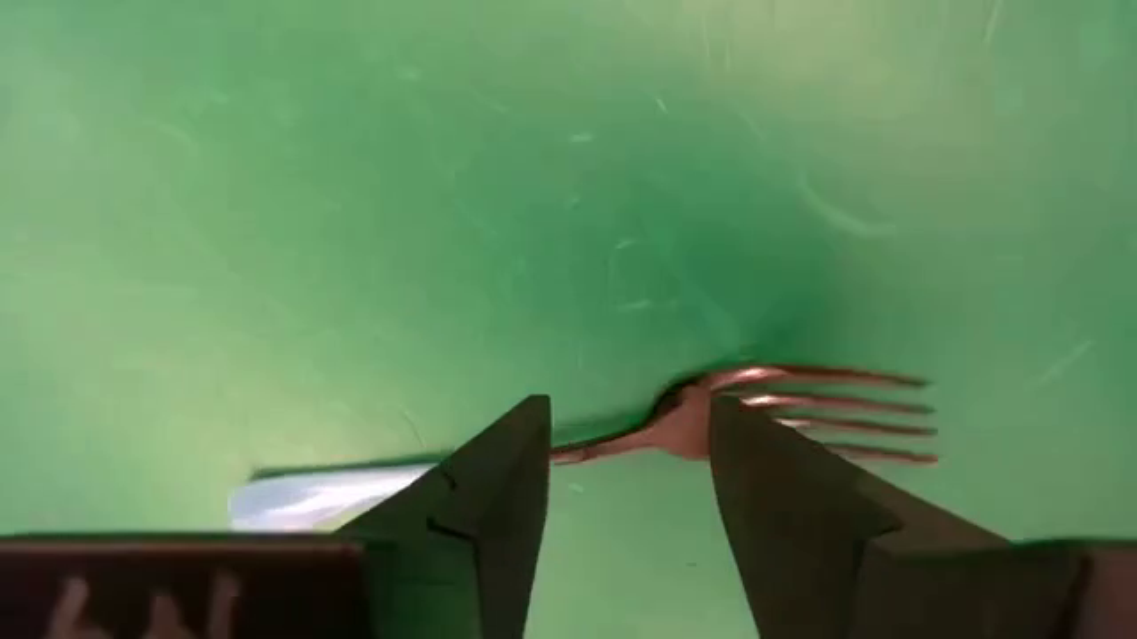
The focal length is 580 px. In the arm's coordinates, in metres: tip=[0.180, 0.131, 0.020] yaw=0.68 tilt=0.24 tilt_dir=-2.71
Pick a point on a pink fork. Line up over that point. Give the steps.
Pink fork: pixel (672, 432)
Going straight down, the gripper lands at: (653, 364)
Gap right in the picture ≈ 0.005 m
Gap up in the picture ≈ -0.016 m
Picture right, in the arm's axes = (cos(yaw), sin(yaw)) = (cos(0.68), sin(0.68)) = (0.778, 0.629)
Picture up, in the arm's axes = (-sin(yaw), cos(yaw)) = (-0.629, 0.778)
Move = gap right * picture right + gap up * picture up = 0.005 * (0.778, 0.629) + (-0.016) * (-0.629, 0.778) = (0.014, -0.009) m
Target = tip + move = (0.180, 0.131) + (0.014, -0.009) = (0.194, 0.122) m
Distance to move = sqrt(0.014^2 + (-0.009)^2) = 0.017 m
Lined up to begin with (within 0.02 m)? 0.017 < 0.02, so yes
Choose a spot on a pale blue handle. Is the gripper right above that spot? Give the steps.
Pale blue handle: pixel (281, 504)
Going straight down, the gripper lands at: (653, 364)
Gap right in the picture ≈ -0.111 m
Gap up in the picture ≈ -0.056 m
Picture right, in the arm's axes = (cos(yaw), sin(yaw)) = (cos(0.68), sin(0.68)) = (0.778, 0.629)
Picture up, in the arm's axes = (-sin(yaw), cos(yaw)) = (-0.629, 0.778)
Move = gap right * picture right + gap up * picture up = -0.111 * (0.778, 0.629) + (-0.056) * (-0.629, 0.778) = (-0.051, -0.113) m
Target = tip + move = (0.180, 0.131) + (-0.051, -0.113) = (0.129, 0.018) m
Distance to move = sqrt((-0.051)^2 + (-0.113)^2) = 0.124 m
Lined up (within 0.02 m)? 0.124 >= 0.02, so no
